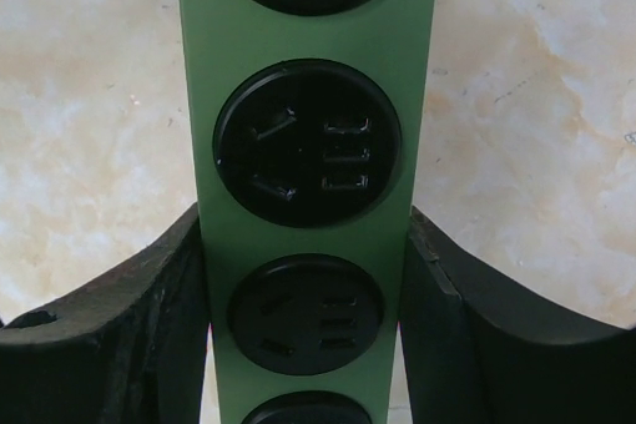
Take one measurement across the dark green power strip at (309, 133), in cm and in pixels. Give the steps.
Actual size ≈ 4.5 cm
Opposite edges: (192, 135), (418, 133)
Size in the image = √((418 − 192)² + (135 − 133)²) = 226 px
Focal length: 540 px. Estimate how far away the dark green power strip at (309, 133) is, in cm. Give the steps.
Depth = focal length × actual size / size in the image = 540 × 4.5 / 226 = 10.8 cm
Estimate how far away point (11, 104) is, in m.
0.24
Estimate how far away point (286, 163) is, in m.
0.11
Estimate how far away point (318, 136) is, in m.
0.10
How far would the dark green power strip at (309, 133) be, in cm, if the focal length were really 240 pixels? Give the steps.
Depth = focal length × actual size / size in the image = 240 × 4.5 / 226 = 4.8 cm
